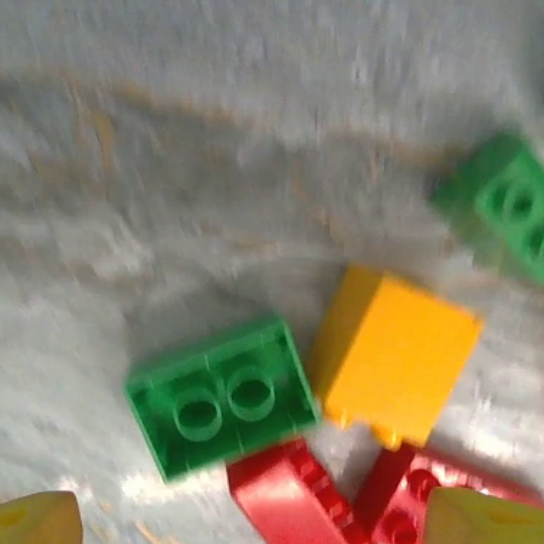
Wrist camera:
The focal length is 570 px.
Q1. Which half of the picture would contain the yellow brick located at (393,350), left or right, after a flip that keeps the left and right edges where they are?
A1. right

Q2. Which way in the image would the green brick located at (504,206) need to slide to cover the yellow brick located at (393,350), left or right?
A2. left

